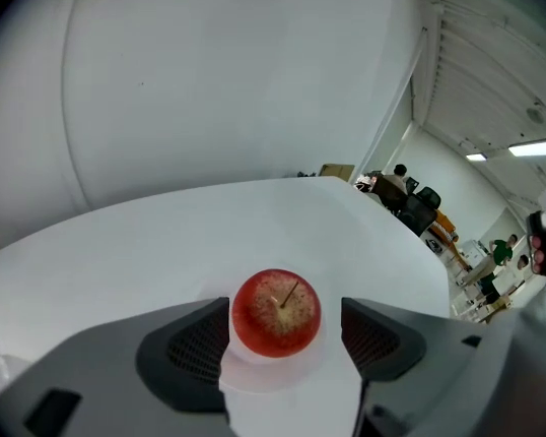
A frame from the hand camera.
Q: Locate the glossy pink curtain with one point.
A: I can't answer that: there isn't a glossy pink curtain in the photo.
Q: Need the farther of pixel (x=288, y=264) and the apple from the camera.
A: The more distant is pixel (x=288, y=264).
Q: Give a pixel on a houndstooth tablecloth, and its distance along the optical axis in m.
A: I'd need a view that shows the houndstooth tablecloth, and this one doesn't.
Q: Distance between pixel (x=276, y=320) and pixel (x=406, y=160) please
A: It comes to 5.397 m.
